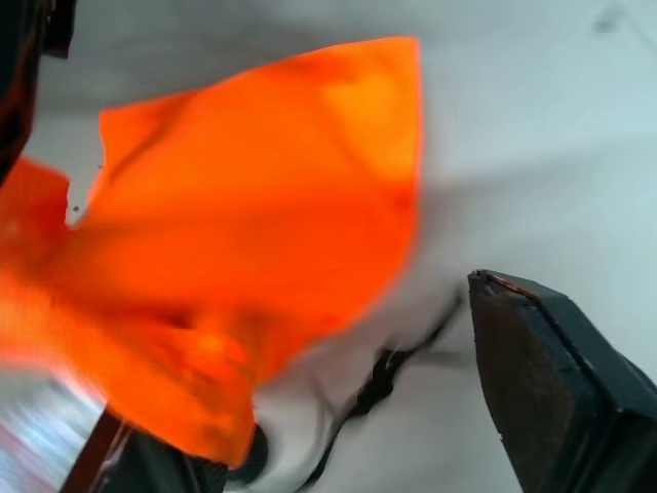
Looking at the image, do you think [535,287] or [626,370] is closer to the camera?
[626,370]

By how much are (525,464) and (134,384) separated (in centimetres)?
6.8

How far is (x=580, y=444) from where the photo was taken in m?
0.059

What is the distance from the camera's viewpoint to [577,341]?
0.064 meters

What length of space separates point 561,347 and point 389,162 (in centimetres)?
10.5

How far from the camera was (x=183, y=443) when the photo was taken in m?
0.064

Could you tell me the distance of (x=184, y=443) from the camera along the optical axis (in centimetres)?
6.4

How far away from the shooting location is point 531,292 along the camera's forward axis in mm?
77

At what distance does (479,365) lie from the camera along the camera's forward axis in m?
0.091

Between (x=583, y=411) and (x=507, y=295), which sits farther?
(x=507, y=295)

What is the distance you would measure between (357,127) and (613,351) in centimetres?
12.1

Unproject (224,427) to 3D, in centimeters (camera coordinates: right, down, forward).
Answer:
(-1.7, 3.1, 6.8)

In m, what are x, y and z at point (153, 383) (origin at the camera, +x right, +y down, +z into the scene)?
(-0.026, 0.021, 0.063)

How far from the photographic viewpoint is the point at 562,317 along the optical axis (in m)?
0.069

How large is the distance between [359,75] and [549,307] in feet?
0.432

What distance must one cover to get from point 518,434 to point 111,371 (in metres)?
0.070

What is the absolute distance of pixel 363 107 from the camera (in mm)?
166

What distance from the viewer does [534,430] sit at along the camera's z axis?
0.223ft

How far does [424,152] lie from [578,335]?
0.381 ft

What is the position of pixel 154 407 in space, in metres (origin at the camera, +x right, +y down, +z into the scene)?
(-0.026, 0.025, 0.062)
